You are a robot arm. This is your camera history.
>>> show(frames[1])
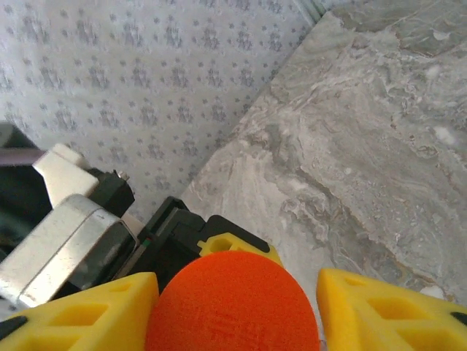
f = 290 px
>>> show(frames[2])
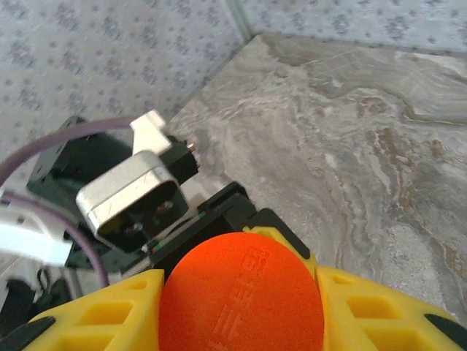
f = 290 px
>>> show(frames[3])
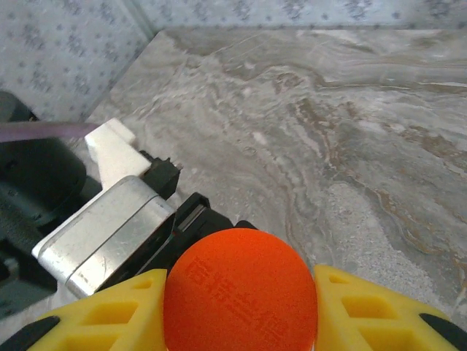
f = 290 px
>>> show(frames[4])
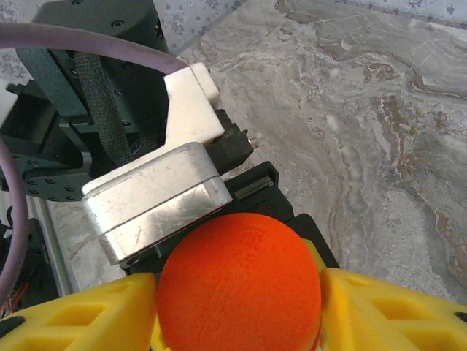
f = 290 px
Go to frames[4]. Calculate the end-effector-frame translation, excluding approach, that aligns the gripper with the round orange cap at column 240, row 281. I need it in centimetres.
0.1 cm right, then 0.8 cm up.
